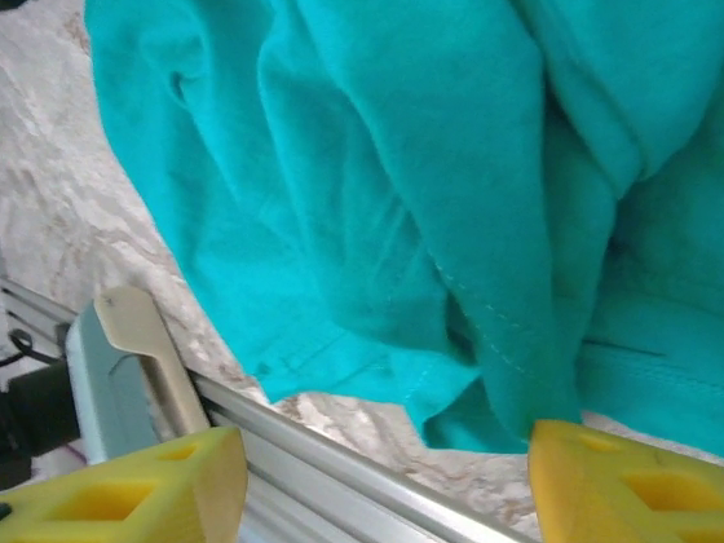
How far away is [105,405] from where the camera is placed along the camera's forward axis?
0.973 ft

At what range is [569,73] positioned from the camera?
0.307 ft

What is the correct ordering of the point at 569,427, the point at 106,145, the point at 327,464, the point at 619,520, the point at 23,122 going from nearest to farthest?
the point at 619,520 < the point at 569,427 < the point at 327,464 < the point at 106,145 < the point at 23,122

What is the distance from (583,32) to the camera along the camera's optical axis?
0.088 m

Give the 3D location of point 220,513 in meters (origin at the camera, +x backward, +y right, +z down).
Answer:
(-0.084, -0.023, 0.040)

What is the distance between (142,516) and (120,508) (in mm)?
14

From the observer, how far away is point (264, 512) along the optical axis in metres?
0.305

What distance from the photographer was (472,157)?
3.93 inches

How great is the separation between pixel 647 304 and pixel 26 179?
50.7cm

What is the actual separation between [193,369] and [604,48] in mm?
296

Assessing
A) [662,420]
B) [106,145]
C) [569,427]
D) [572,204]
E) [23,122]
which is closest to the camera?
[569,427]

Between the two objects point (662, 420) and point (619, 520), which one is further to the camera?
point (662, 420)

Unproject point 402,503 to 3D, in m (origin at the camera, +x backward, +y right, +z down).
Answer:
(-0.217, 0.018, 0.099)

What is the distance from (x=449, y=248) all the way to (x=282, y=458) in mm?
210

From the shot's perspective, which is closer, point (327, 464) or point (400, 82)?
point (400, 82)

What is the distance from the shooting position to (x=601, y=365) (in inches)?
5.38

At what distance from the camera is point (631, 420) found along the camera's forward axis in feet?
0.448

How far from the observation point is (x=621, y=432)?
0.143 metres

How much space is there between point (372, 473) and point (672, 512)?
0.587ft

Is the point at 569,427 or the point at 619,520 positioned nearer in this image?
the point at 619,520

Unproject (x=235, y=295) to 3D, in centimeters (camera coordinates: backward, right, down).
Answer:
(-23.4, -5.8, 1.1)

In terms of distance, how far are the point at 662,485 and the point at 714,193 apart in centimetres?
7.2

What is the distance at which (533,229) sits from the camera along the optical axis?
0.331 feet
